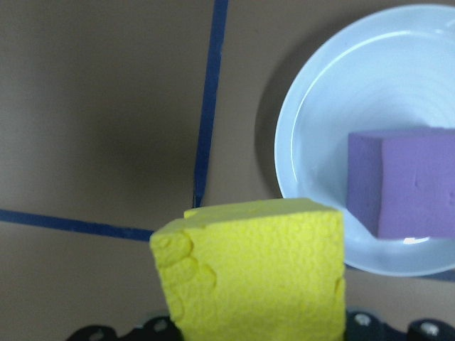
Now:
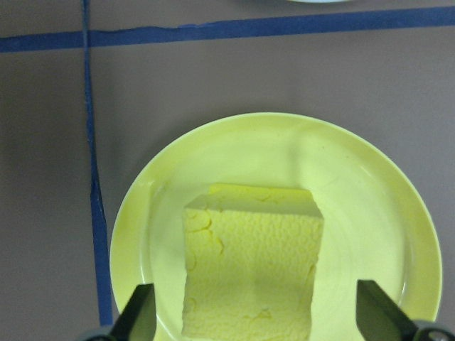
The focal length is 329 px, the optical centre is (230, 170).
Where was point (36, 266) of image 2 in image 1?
out of view
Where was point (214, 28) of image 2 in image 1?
hidden
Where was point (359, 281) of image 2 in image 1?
on the gripper
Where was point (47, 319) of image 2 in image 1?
out of view
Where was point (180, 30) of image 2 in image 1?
hidden
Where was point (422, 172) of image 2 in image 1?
out of view
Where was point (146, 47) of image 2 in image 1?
hidden
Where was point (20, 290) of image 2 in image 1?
out of view
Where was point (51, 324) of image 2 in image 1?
out of view
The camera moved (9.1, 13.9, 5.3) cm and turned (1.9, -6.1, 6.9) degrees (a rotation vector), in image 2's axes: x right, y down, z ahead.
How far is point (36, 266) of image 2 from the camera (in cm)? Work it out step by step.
In image 1: out of view, so can't triangulate
Depth: about 23.2 cm
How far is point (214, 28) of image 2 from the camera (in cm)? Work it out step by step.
In image 1: hidden, so can't triangulate
Depth: about 19.2 cm
